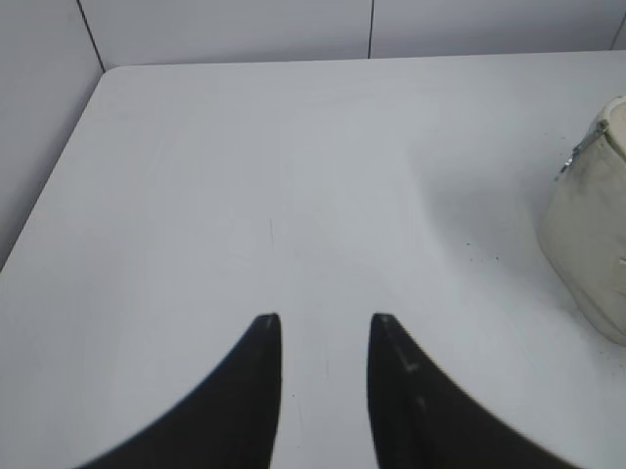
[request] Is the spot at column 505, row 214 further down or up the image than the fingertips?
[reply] up
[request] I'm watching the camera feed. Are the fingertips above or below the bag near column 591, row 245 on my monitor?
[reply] below
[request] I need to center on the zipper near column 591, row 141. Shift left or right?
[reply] right
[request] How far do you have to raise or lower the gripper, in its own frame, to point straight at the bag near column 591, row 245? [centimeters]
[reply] down by 8.0
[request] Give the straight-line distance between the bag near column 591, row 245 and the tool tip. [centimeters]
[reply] 33.8
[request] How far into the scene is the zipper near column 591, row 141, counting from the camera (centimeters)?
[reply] 36.3
